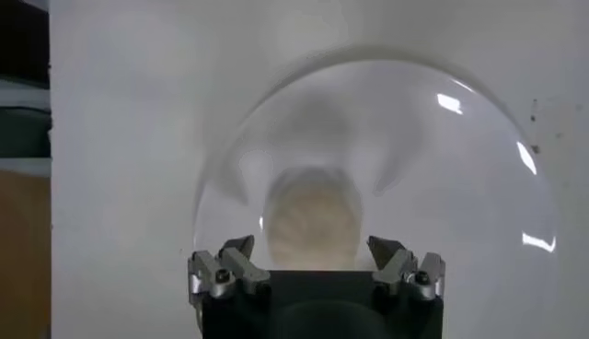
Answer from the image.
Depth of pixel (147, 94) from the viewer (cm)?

26.5

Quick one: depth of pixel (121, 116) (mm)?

263

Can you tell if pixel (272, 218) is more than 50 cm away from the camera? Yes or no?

no

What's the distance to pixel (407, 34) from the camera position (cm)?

27.8

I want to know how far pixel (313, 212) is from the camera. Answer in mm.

272

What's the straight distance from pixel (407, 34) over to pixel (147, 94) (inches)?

9.5

